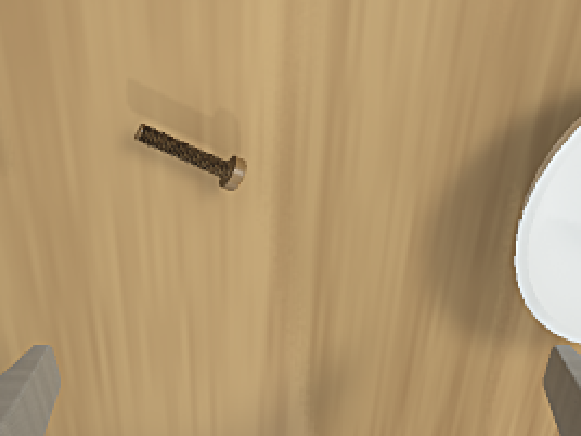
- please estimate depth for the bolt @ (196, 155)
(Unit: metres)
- 0.132m.
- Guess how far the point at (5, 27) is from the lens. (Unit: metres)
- 0.115m.
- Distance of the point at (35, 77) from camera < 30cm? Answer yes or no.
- Yes.
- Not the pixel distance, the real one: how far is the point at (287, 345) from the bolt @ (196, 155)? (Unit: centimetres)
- 6.7cm.
